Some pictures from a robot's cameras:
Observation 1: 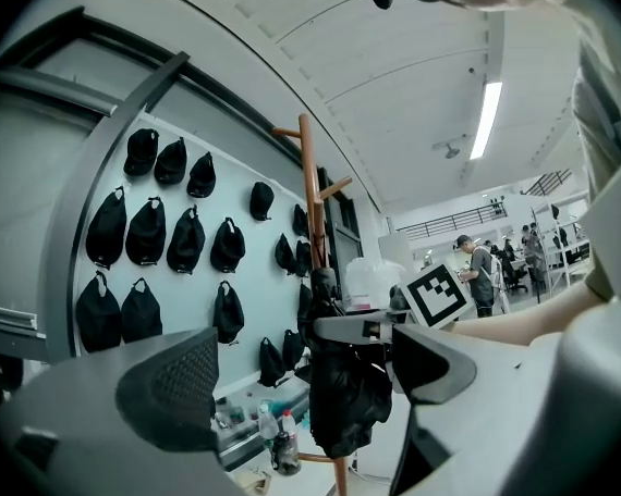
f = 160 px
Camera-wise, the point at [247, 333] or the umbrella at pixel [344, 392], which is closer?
umbrella at pixel [344, 392]
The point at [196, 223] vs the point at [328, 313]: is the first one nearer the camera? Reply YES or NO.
NO
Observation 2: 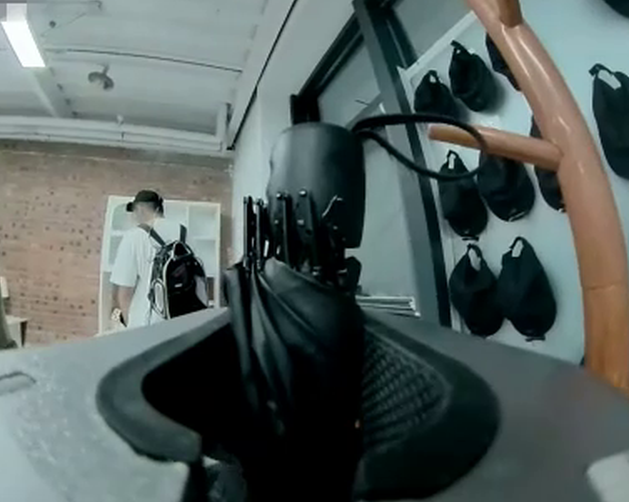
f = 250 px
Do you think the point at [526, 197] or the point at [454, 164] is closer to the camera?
point at [526, 197]
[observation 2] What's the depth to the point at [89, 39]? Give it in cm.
96.4
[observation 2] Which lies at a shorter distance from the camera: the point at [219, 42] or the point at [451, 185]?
point at [451, 185]
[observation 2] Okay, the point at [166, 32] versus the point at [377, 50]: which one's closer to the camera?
point at [377, 50]
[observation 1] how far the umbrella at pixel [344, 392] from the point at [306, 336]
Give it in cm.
9.2
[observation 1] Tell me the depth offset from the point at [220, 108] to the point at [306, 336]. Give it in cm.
-69.0
